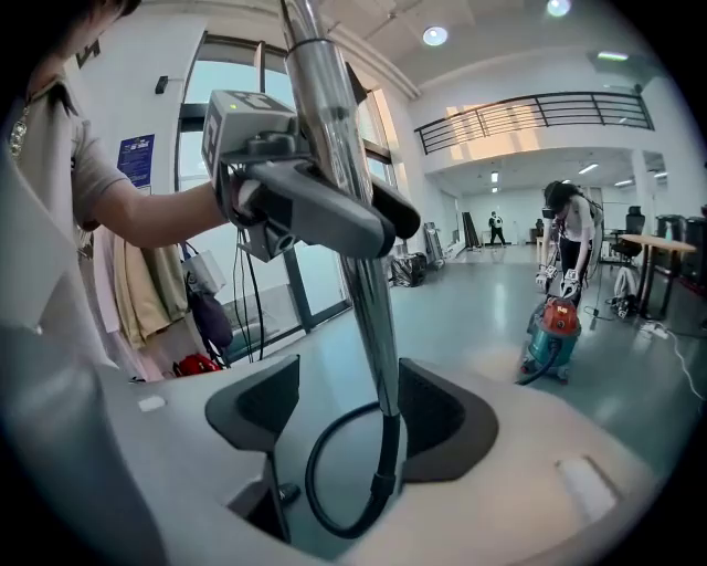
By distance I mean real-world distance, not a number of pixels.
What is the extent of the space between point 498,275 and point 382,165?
301.1 centimetres

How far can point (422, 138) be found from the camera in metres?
3.357

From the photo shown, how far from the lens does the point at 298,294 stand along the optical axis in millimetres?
1823

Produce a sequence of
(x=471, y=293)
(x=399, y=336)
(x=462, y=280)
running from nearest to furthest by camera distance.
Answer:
(x=399, y=336) < (x=471, y=293) < (x=462, y=280)

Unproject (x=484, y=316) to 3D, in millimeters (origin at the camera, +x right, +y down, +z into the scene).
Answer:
(1371, 396, 1419)

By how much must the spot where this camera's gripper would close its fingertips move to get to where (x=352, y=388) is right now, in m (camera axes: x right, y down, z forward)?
(0.028, 0.699, 0.912)

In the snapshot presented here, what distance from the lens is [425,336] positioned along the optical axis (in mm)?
1394

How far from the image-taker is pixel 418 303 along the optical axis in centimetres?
209.3

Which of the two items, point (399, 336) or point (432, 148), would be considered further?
point (432, 148)

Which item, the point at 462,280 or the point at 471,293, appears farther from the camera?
the point at 462,280

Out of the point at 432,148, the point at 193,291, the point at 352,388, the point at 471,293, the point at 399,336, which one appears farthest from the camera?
the point at 432,148

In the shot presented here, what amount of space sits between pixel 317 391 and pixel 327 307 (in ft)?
3.862

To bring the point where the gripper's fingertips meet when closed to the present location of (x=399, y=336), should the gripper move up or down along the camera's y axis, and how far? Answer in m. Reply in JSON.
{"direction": "down", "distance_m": 0.499}

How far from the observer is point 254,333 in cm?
157.8

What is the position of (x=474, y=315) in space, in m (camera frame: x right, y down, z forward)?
(1.294, 0.392, 1.487)

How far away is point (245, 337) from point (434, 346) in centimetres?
178.5

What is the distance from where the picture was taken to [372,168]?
8.956ft

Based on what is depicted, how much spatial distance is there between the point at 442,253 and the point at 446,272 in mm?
694

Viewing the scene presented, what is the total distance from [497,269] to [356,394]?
356.0 cm

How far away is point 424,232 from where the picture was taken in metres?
3.419

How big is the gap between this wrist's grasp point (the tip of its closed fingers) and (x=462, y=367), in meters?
1.271

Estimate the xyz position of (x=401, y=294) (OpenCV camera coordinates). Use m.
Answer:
(0.790, 0.256, 2.496)

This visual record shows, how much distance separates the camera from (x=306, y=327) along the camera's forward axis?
1.877 metres

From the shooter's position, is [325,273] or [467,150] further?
[467,150]

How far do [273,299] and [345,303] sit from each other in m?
0.983

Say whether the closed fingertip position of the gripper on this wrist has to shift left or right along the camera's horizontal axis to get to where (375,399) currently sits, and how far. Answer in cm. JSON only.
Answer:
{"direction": "right", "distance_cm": 16.2}

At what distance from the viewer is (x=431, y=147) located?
3.309 metres
